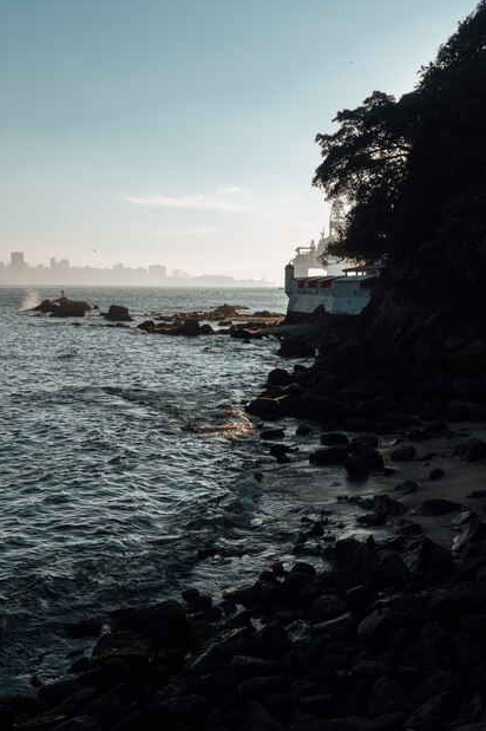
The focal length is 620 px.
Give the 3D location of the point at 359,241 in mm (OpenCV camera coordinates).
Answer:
(6123, -6524, 32488)

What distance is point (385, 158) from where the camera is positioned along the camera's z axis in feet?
106

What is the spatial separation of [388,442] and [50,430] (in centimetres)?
1154

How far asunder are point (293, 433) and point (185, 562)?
10.1 meters

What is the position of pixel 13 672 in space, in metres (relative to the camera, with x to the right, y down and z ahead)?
(-2.90, 3.88, 7.81)

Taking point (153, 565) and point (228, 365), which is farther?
point (228, 365)

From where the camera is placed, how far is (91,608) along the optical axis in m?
9.35

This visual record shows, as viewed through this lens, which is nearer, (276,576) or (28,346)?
(276,576)

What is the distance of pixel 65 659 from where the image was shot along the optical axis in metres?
8.03

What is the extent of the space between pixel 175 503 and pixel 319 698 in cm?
825

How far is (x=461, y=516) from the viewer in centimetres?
1105

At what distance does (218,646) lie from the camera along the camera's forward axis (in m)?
7.16

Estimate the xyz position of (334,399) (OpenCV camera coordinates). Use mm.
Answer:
(3294, 1234, 22217)

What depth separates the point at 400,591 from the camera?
833 centimetres

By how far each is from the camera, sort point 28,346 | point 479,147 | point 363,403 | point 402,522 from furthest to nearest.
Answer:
point 28,346
point 479,147
point 363,403
point 402,522

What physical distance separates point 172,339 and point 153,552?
49518mm

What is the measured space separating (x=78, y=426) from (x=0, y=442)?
2952 millimetres

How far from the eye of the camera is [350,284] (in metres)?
53.7

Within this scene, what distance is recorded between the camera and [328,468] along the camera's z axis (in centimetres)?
1608

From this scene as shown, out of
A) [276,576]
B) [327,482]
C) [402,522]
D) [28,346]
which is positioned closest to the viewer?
[276,576]

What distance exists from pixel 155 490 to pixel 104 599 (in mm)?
5378

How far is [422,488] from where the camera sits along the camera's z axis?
1353 centimetres

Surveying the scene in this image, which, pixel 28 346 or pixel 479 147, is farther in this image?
pixel 28 346
